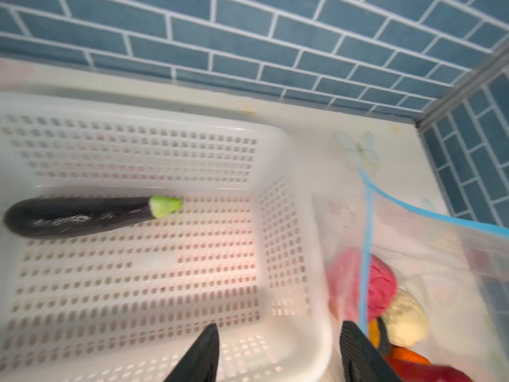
<question>If the gripper heads right from where it is now, is it moving toward the white basket located at (97, 307)?
Options: Yes | No</question>
<answer>No</answer>
<question>Is the black eggplant past the 5.6 in mark from the gripper's fingertips when measured in a straight line?
Options: Yes | No</question>
<answer>Yes</answer>
<question>Say whether the white basket located at (97, 307) appears up or down from the black eggplant in the image.
Options: up | down</question>
<answer>down</answer>
